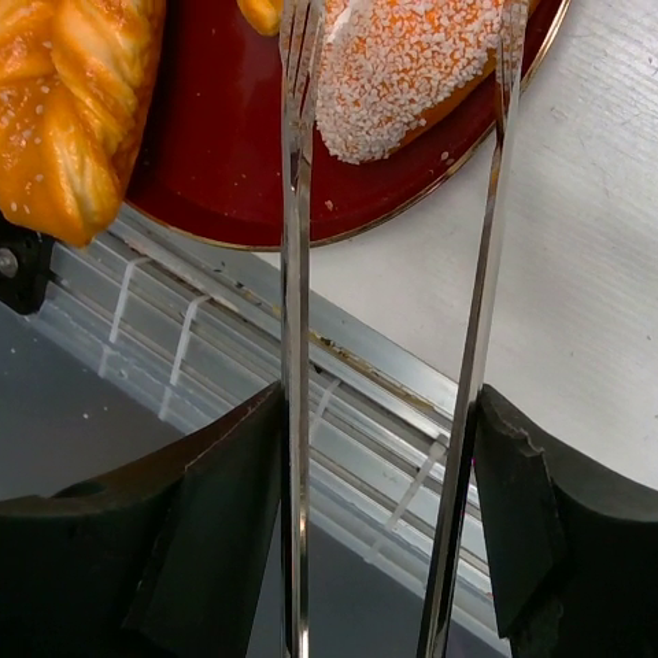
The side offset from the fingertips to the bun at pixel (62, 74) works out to 0.148 meters to the left.
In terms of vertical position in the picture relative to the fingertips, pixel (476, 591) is further down.
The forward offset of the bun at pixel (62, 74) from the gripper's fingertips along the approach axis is 0.158 meters.
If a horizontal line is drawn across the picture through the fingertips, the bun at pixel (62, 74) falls above it.
